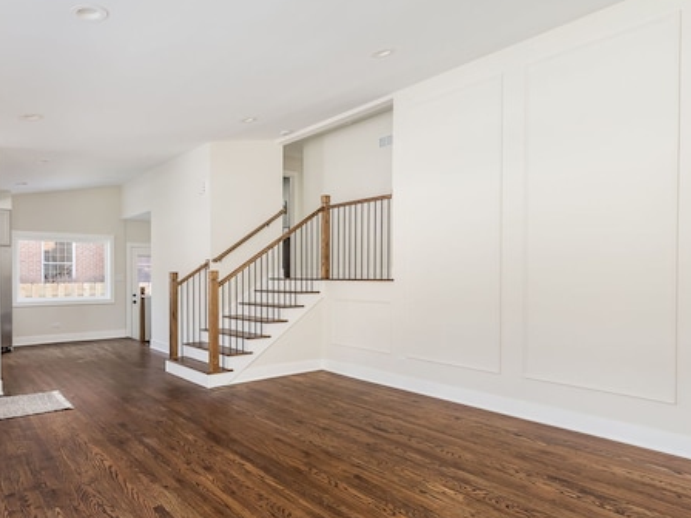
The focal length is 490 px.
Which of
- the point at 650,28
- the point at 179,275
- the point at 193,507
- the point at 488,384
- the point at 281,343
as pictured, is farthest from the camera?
the point at 179,275

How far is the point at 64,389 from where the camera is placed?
4.92m

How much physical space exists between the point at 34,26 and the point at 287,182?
18.1 feet

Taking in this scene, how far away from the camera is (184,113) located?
4.80m

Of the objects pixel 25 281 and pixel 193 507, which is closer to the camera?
pixel 193 507

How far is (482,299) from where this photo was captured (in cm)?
445

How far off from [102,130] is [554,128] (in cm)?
425

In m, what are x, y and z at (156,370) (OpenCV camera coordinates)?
(-2.38, 1.41, 5.94)

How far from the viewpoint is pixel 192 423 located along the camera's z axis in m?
3.83

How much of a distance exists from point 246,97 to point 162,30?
5.04ft

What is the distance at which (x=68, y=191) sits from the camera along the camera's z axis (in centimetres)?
851

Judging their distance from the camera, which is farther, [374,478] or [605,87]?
[605,87]

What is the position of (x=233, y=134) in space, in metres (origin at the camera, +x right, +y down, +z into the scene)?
(-1.37, -1.50, 5.96)

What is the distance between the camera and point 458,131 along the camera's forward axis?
4667 millimetres

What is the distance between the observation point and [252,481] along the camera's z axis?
109 inches

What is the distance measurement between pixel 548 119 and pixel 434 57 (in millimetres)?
1025

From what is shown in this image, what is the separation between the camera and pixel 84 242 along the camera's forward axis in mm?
8744

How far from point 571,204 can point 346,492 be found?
106 inches

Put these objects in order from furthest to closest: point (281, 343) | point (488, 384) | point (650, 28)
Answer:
point (281, 343) → point (488, 384) → point (650, 28)

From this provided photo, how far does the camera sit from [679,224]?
3427mm

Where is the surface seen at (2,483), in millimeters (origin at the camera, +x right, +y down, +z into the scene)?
(-2012, 1316, 2642)

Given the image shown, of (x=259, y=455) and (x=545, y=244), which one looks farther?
(x=545, y=244)

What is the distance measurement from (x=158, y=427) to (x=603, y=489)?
3.01 m
